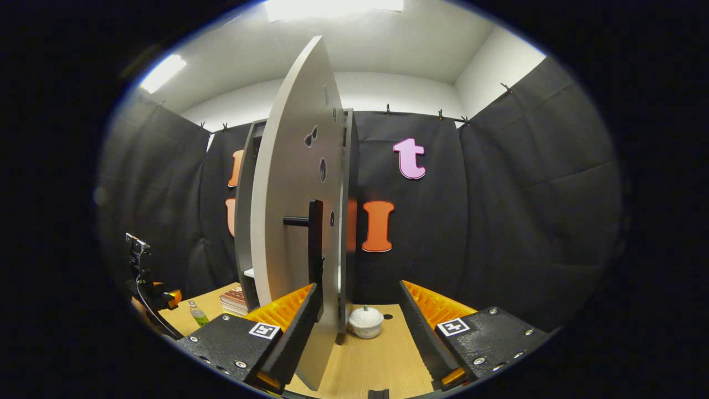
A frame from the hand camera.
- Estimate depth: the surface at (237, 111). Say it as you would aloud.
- Forty-five inches
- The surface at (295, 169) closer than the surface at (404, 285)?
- No
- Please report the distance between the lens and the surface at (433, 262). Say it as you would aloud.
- Thirty-three inches
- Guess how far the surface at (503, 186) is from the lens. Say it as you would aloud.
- Twenty-six inches
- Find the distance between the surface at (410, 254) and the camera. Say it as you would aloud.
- Thirty-three inches
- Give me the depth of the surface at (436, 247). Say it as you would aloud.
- Thirty-three inches
